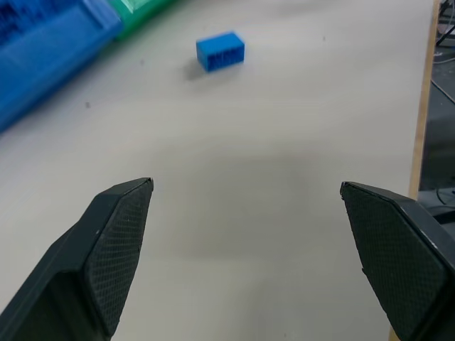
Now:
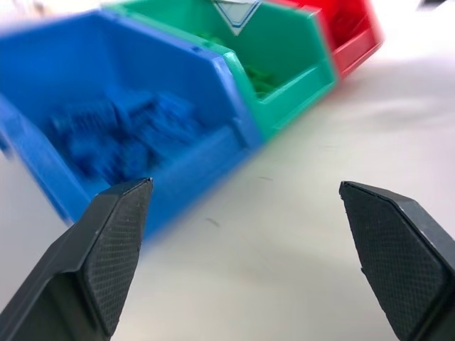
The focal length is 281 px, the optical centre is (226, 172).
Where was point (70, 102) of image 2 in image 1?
out of view
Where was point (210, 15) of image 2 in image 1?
out of view
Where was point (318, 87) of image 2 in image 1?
out of view
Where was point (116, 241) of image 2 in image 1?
on the gripper
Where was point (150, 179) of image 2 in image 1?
on the gripper
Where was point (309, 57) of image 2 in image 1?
out of view
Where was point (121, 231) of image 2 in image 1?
on the gripper
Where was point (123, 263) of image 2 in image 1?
on the gripper
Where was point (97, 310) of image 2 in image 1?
on the gripper
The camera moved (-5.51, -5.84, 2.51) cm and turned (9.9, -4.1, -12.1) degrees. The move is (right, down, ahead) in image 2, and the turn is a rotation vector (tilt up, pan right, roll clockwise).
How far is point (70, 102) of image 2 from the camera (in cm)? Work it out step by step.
In image 1: out of view, so can't triangulate
Estimated depth ≈ 22.8 cm
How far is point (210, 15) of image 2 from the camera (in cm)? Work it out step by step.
In image 1: out of view, so can't triangulate
Estimated depth ≈ 30.9 cm
